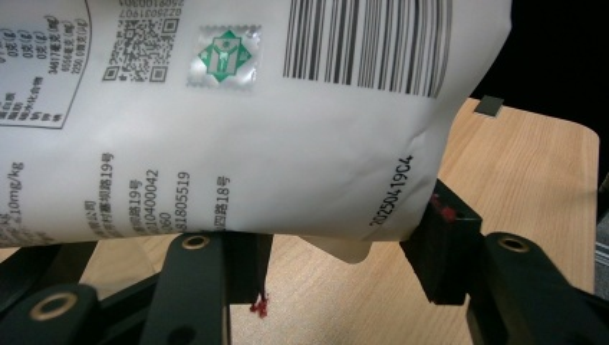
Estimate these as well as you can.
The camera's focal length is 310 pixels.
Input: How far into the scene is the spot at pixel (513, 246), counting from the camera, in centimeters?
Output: 6.5
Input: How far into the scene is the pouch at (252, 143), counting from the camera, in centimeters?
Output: 5.6
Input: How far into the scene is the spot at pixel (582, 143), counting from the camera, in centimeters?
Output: 27.5
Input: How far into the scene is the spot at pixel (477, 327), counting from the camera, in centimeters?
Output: 6.6
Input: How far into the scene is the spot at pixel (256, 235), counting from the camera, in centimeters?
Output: 6.6
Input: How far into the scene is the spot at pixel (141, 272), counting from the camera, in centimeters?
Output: 17.5
